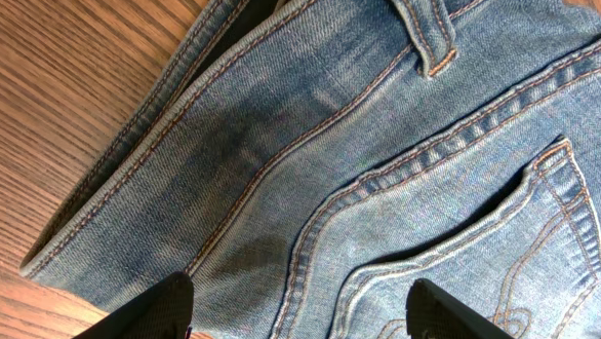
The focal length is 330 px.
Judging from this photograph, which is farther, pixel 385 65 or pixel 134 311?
pixel 385 65

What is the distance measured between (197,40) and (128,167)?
5.1 cm

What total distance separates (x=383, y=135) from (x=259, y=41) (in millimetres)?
59

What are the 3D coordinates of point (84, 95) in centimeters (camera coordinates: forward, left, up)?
(12.7, 8.3, 2.8)

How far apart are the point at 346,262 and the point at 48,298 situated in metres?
0.144

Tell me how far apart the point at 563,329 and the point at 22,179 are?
0.950ft

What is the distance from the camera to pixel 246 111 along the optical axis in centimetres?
12.2

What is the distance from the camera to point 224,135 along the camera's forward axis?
0.123 m

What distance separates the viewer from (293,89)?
12.1cm

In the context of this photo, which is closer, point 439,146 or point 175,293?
point 175,293

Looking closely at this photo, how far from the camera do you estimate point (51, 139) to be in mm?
132

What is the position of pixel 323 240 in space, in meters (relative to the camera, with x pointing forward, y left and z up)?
(0.143, -0.010, -0.031)

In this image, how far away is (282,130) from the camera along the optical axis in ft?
0.419

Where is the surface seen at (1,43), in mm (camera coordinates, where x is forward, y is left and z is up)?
(117, 105, 44)

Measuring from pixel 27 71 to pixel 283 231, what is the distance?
0.370 ft

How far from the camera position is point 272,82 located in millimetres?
119

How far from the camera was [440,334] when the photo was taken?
0.074m

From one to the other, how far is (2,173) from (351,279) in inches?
6.05

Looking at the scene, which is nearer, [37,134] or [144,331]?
[144,331]

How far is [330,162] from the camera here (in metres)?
0.133

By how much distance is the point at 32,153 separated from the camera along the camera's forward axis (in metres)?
0.133
